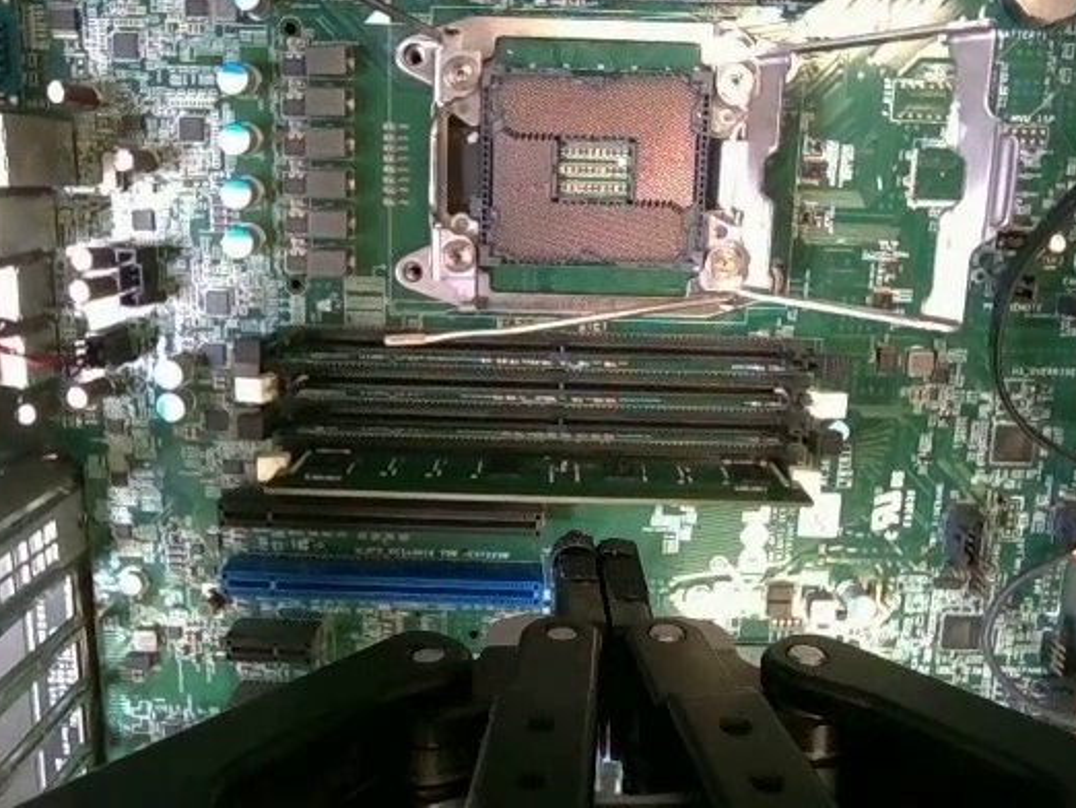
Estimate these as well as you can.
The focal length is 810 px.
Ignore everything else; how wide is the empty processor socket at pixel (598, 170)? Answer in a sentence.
Edge to edge, the empty processor socket at pixel (598, 170) spans 5.6cm.
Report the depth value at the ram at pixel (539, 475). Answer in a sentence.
Looking through the camera, the ram at pixel (539, 475) is about 20.9cm away.
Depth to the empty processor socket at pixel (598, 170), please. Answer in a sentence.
From the lens, the empty processor socket at pixel (598, 170) is about 21.1cm away.
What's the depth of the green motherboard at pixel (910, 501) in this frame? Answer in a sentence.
From where the picture was taken, the green motherboard at pixel (910, 501) is about 22.8cm away.
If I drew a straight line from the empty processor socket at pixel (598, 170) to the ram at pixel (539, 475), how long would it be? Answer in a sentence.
In the real scene, the empty processor socket at pixel (598, 170) and the ram at pixel (539, 475) are separated by 8.0cm, point to point.
